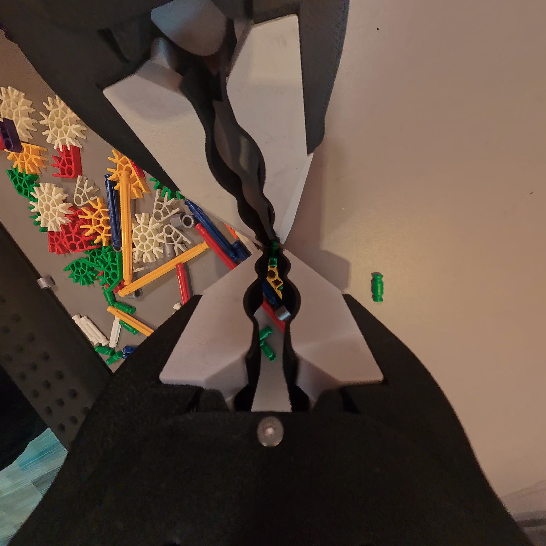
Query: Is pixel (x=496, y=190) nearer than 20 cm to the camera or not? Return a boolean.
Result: True
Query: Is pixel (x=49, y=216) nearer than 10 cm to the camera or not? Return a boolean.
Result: False
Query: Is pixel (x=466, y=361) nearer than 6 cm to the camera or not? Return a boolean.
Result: False
